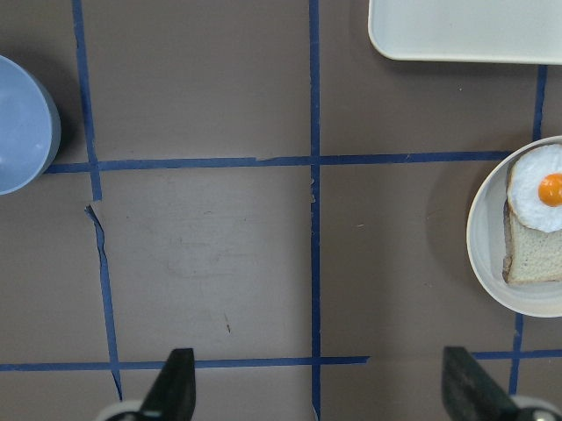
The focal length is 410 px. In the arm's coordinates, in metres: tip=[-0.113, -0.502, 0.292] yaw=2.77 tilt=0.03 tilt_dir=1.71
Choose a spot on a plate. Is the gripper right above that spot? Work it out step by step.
Plate: at (539, 300)
Where the gripper would land: (292, 226)
Gap right in the image ≈ 0.281 m
Gap up in the image ≈ -0.092 m
Image right, in the arm's axes = (cos(yaw), sin(yaw)) = (cos(2.77), sin(2.77)) = (-0.932, 0.363)
Image up, in the arm's axes = (-sin(yaw), cos(yaw)) = (-0.363, -0.932)
Move = gap right × image right + gap up × image up = 0.281 × (-0.932, 0.363) + (-0.092) × (-0.363, -0.932) = (-0.228, 0.188) m
Target = tip + move = (-0.113, -0.502) + (-0.228, 0.188) = (-0.341, -0.314) m
Distance to move = √((-0.228)² + 0.188²) = 0.296 m
Lined up (within 0.02 m)? 0.296 ≥ 0.02, so no
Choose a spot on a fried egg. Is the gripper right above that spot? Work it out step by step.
Fried egg: at (536, 180)
Where the gripper would land: (292, 226)
Gap right in the image ≈ 0.254 m
Gap up in the image ≈ 0.048 m
Image right, in the arm's axes = (cos(yaw), sin(yaw)) = (cos(2.77), sin(2.77)) = (-0.932, 0.363)
Image up, in the arm's axes = (-sin(yaw), cos(yaw)) = (-0.363, -0.932)
Move = gap right × image right + gap up × image up = 0.254 × (-0.932, 0.363) + 0.048 × (-0.363, -0.932) = (-0.254, 0.047) m
Target = tip + move = (-0.113, -0.502) + (-0.254, 0.047) = (-0.367, -0.455) m
Distance to move = √((-0.254)² + 0.047²) = 0.258 m
Lined up (within 0.02 m)? 0.258 ≥ 0.02, so no
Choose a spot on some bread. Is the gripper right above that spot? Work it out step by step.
Bread: at (533, 259)
Where the gripper would land: (292, 226)
Gap right in the image ≈ 0.265 m
Gap up in the image ≈ -0.042 m
Image right, in the arm's axes = (cos(yaw), sin(yaw)) = (cos(2.77), sin(2.77)) = (-0.932, 0.363)
Image up, in the arm's axes = (-sin(yaw), cos(yaw)) = (-0.363, -0.932)
Move = gap right × image right + gap up × image up = 0.265 × (-0.932, 0.363) + (-0.042) × (-0.363, -0.932) = (-0.232, 0.135) m
Target = tip + move = (-0.113, -0.502) + (-0.232, 0.135) = (-0.345, -0.367) m
Distance to move = √((-0.232)² + 0.135²) = 0.268 m
Lined up (within 0.02 m)? 0.268 ≥ 0.02, so no
